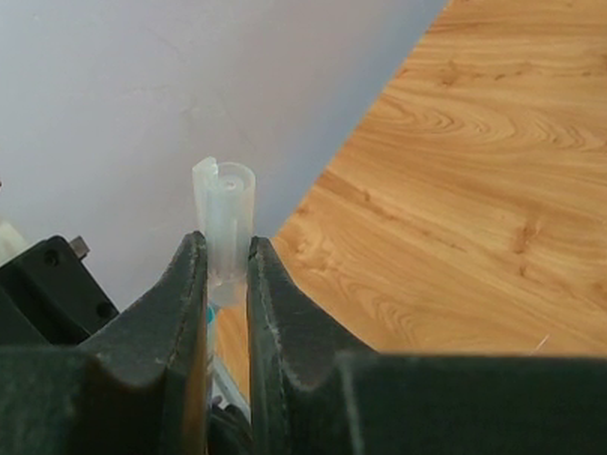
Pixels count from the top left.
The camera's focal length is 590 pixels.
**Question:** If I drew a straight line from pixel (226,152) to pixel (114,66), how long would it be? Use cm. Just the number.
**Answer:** 18.4

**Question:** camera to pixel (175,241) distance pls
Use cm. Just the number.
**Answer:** 77.7

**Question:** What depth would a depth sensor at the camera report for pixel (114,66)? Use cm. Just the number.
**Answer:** 67.0

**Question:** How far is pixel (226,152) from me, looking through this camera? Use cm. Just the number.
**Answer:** 77.1

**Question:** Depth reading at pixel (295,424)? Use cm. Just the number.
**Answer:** 5.1

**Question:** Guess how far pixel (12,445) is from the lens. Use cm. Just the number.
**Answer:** 3.0

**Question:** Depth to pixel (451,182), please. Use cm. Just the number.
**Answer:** 59.9

